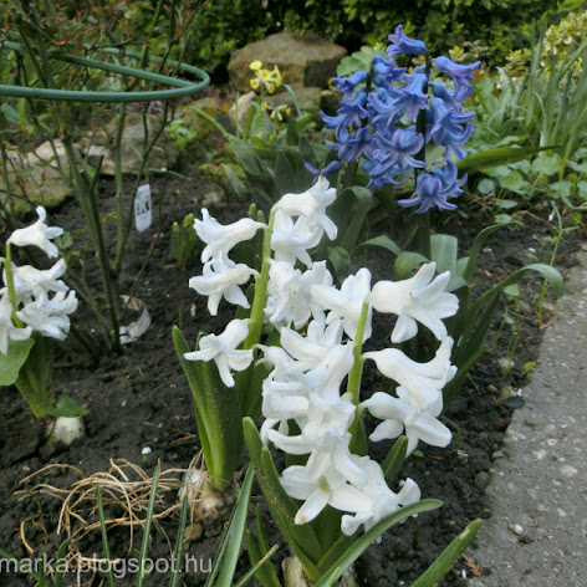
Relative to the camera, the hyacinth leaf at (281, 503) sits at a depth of 19 in.
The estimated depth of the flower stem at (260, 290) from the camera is 21 in.
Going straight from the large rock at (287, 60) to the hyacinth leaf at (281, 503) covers 58 in.
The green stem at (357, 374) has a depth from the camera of 18 in.
